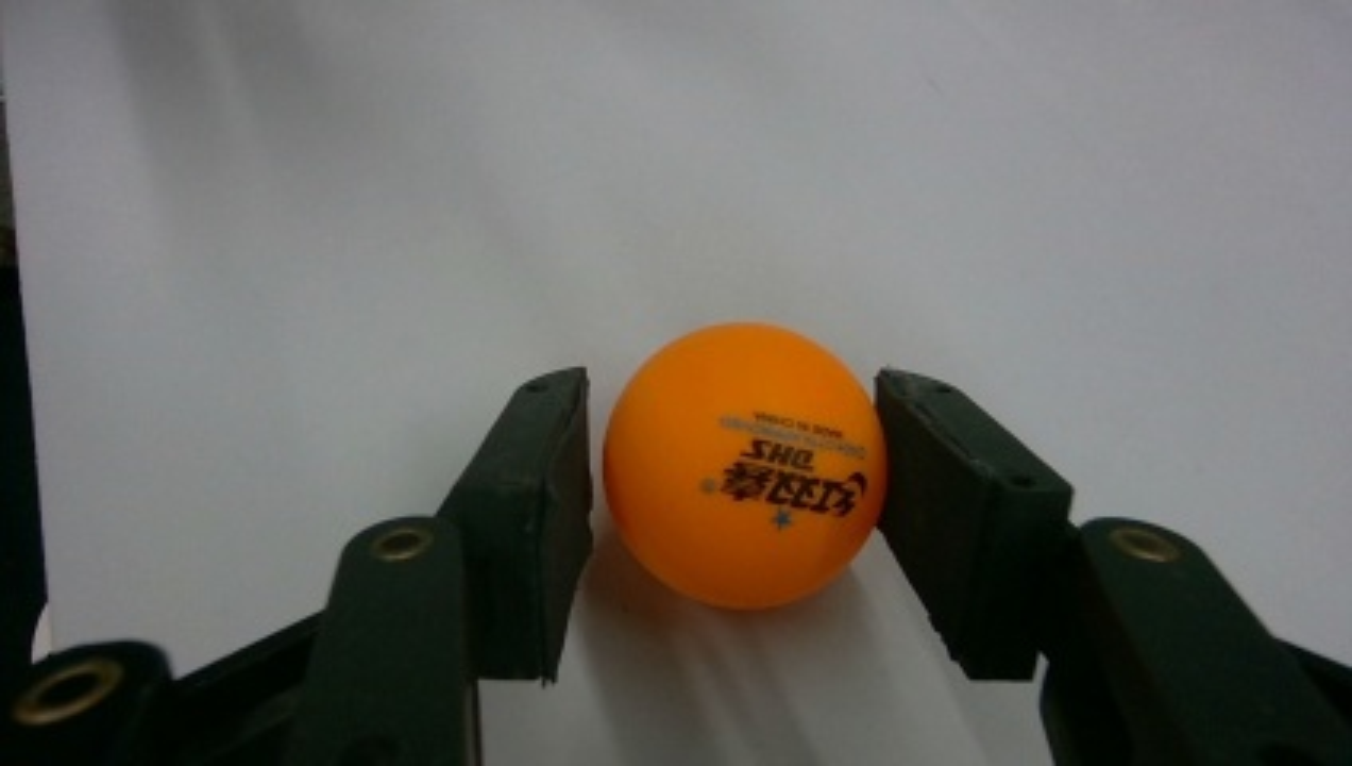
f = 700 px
Determine the physical width of the orange ball at <744, 461>. Around 3.2 centimeters.
In this picture, how far from the camera is the orange ball at <744, 461>? Around 6.8 centimeters.
